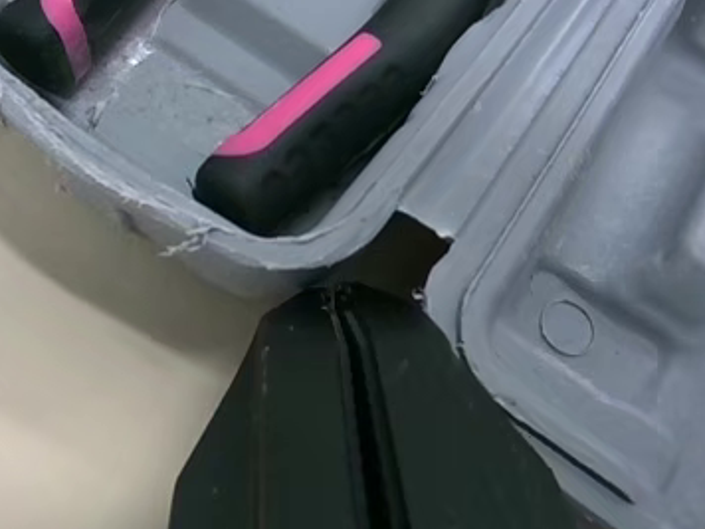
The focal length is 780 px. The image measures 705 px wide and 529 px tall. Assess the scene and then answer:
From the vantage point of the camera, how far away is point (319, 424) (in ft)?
0.214

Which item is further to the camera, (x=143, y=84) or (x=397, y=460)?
(x=143, y=84)

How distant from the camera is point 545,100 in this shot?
0.324 ft

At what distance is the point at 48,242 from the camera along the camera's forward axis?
0.109 metres

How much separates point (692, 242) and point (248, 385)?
2.41 inches

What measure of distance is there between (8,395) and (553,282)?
7.5cm

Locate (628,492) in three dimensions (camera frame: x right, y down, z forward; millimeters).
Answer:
(27, 23, 81)

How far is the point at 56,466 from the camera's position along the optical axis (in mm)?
100

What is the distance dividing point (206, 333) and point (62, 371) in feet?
0.067

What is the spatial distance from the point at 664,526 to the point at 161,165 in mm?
70

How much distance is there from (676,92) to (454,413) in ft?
0.261

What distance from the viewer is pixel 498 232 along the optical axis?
0.089 meters

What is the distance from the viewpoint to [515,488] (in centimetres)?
6.2

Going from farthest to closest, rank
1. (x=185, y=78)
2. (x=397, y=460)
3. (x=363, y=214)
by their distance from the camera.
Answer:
(x=185, y=78) → (x=363, y=214) → (x=397, y=460)

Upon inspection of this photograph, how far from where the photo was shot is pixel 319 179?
94 millimetres

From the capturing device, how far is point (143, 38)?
0.353 ft

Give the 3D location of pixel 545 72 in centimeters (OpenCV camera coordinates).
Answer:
(2.4, -2.4, 10.1)

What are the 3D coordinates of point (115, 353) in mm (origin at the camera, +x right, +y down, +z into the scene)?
(-33, 12, 105)

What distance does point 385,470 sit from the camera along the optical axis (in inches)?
2.46

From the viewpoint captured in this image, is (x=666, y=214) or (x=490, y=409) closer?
(x=490, y=409)

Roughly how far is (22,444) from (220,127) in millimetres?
50

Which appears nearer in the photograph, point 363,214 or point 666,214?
point 363,214

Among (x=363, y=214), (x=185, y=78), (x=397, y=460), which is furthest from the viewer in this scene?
(x=185, y=78)
